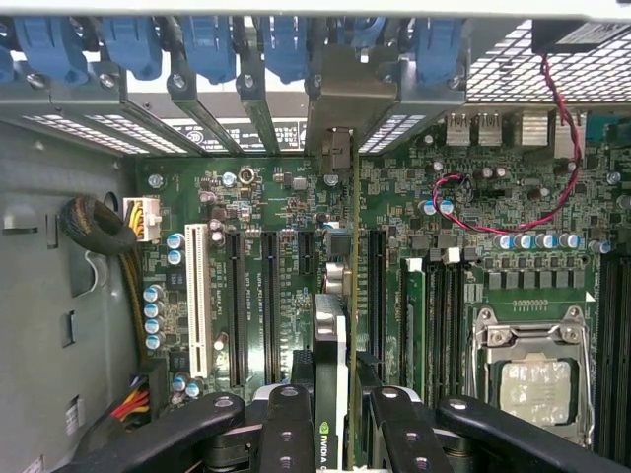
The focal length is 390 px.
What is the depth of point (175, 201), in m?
0.222
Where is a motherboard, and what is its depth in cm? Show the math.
Location: (487, 315)
Edge pixels: (144, 280), (600, 280)
Span in the image = 600 - 144 = 456 px
Physical span ≈ 27.4 cm
Depth = focal length · physical span / span in the image = 390 · 27.4 / 456 = 23.4 cm
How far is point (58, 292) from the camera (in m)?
0.160
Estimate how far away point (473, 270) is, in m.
0.231
